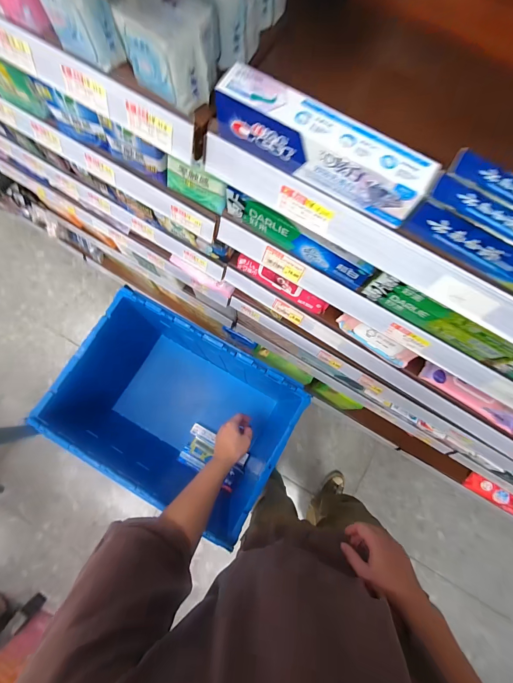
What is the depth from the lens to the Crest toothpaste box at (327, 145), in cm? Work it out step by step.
Edges: (215, 90), (424, 197)
True size parallel to the image plane: about 22.9 cm
Size in pixels = sqrt((424 - 215)^2 + (197 - 90)^2) = 235 px
Focal length: about 290 px
Depth = focal length * true size / size in pixels = 290 * 22.9 / 235 = 28.3 cm
